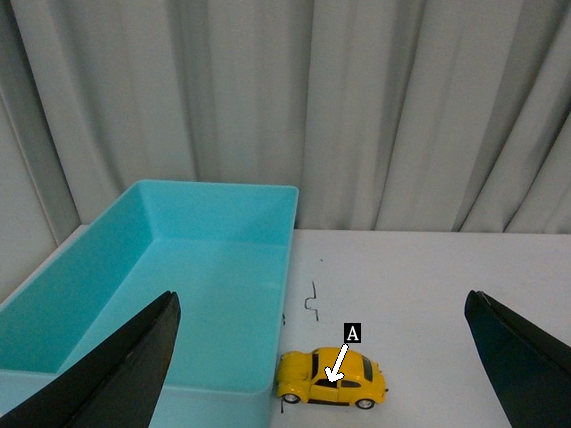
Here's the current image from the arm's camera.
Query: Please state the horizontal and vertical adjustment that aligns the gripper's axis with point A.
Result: Right: 33 millimeters; down: 216 millimeters.
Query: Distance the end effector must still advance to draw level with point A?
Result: 128 millimeters.
